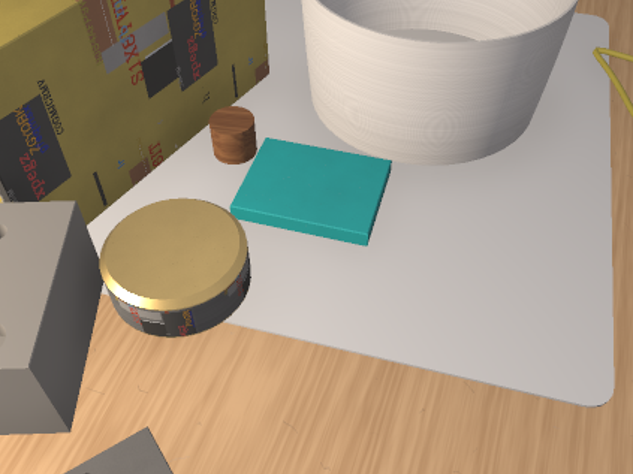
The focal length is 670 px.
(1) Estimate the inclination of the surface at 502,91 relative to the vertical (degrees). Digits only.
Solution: 4
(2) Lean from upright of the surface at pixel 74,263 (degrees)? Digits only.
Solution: 0
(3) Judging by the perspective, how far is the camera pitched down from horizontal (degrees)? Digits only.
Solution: 48
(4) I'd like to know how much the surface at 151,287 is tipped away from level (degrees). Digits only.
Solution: 0
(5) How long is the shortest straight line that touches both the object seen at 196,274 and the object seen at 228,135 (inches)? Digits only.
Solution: 3
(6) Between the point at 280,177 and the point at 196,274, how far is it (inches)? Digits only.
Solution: 4
